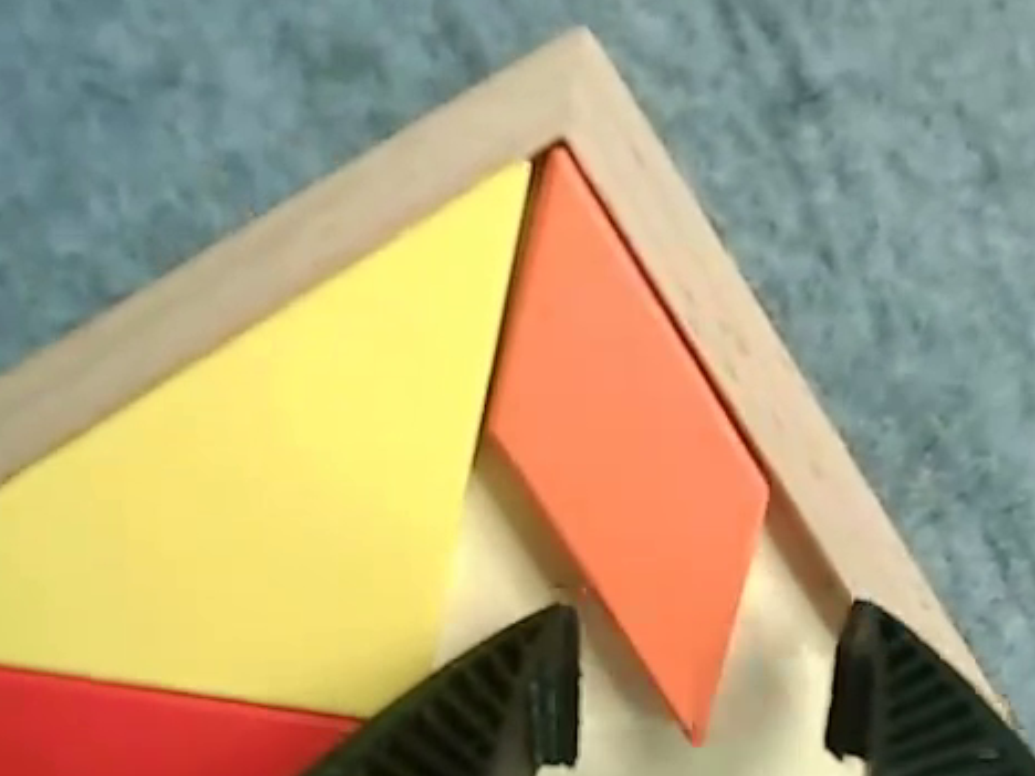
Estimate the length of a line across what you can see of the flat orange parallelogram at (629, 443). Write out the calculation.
Real size ≈ 2.5 cm
Edge pixels: (539, 500), (713, 392)
Size in pixels = √((713 − 539)² + (500 − 392)²) = 205 px
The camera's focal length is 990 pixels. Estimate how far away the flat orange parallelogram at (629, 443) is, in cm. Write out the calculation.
Distance = focal length × real size ÷ size in pixels = 990 × 2.5 ÷ 205 = 12.1 cm
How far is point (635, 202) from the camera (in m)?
0.119
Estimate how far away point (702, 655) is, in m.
0.126
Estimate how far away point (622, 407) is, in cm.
12.1
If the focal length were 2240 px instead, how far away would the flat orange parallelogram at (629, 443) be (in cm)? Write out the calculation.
Distance = focal length × real size ÷ size in pixels = 2240 × 2.5 ÷ 205 = 27.3 cm
